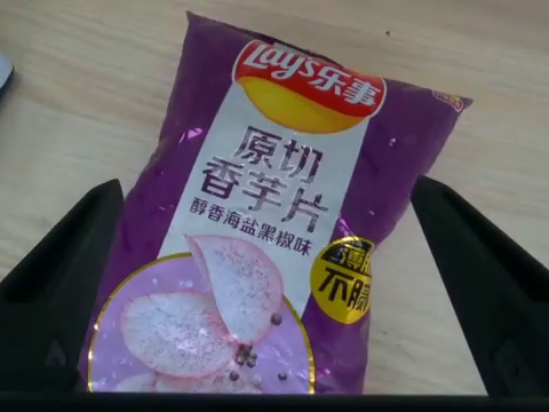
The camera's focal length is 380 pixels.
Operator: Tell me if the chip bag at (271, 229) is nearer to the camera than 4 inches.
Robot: no
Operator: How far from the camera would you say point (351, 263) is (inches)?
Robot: 6.3 inches from the camera.
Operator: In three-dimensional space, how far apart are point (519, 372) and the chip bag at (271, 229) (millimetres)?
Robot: Roughly 98 millimetres in a straight line.
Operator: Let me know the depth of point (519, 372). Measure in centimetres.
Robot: That's 8.0 centimetres.
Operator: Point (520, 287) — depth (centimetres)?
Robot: 8.6 centimetres, roughly.
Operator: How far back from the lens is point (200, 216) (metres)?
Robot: The camera is 0.160 metres from point (200, 216).
